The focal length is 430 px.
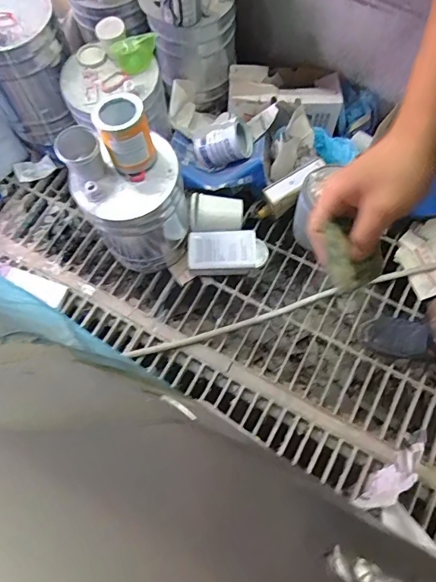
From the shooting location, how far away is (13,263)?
1242mm

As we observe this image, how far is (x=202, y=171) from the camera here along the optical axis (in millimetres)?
1215

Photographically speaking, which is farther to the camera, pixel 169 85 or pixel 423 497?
pixel 169 85

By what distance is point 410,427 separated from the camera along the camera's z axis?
1.095 metres

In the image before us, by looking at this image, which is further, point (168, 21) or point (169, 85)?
point (169, 85)

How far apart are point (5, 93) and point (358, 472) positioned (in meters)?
1.277

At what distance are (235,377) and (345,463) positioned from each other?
33.7 centimetres

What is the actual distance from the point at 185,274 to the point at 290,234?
0.331 meters

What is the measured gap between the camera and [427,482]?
3.413ft

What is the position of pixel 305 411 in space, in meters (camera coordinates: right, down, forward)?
(0.223, 0.306, 1.100)

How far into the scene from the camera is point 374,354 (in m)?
1.139

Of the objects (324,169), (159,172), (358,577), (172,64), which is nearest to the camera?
(358,577)

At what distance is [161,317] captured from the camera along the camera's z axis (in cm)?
118.3

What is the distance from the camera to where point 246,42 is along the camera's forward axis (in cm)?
120.5

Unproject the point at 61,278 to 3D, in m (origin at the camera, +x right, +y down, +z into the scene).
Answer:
(-0.438, -0.035, 1.214)

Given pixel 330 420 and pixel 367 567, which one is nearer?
pixel 367 567

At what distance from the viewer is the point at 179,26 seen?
110.4 cm

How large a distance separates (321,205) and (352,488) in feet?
2.853

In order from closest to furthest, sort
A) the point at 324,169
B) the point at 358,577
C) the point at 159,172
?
1. the point at 358,577
2. the point at 159,172
3. the point at 324,169

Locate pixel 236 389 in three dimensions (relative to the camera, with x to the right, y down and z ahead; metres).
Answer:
(0.049, 0.257, 1.128)

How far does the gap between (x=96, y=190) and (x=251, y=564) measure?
85.1cm

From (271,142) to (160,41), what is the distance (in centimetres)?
39.3

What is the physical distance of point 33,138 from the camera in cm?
122.1
